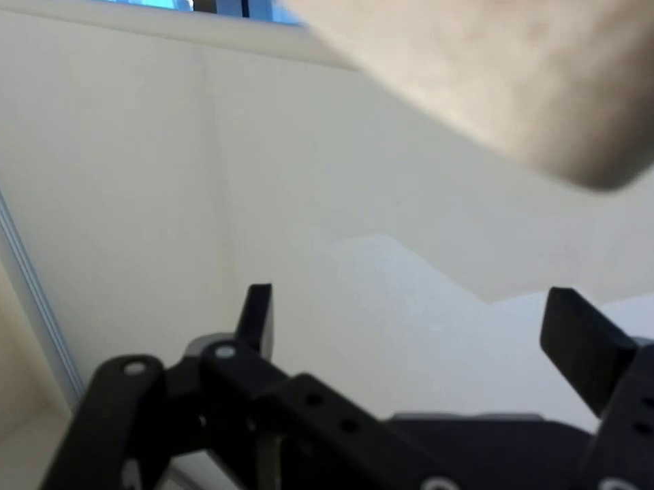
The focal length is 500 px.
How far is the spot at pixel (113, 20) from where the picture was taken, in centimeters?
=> 75.9
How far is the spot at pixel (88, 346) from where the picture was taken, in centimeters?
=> 142.5
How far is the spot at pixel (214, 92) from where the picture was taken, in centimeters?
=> 70.7
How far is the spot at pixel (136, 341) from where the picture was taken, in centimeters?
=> 122.7
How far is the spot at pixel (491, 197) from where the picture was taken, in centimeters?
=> 55.2
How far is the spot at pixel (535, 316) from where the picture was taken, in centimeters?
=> 58.6
